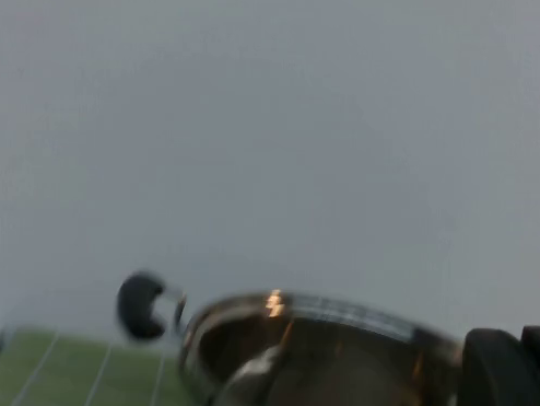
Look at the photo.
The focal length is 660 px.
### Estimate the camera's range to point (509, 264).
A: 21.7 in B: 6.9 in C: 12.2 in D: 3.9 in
A

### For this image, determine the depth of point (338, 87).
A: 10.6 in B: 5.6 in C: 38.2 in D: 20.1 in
D

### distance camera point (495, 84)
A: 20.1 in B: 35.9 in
A

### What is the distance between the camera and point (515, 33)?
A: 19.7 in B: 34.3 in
A

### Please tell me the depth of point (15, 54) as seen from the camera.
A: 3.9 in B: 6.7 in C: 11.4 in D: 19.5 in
D

